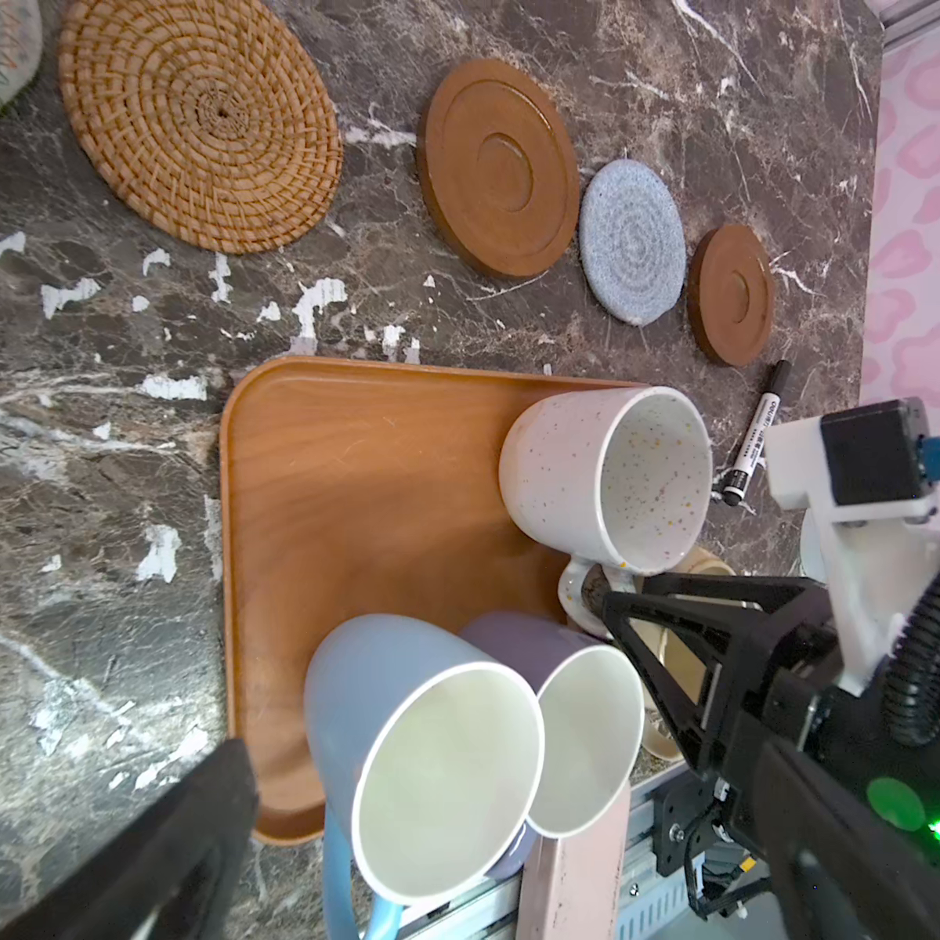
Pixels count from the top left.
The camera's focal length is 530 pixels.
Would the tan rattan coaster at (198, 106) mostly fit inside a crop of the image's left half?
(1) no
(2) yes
2
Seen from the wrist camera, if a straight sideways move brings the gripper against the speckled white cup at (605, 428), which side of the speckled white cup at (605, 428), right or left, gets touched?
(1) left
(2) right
1
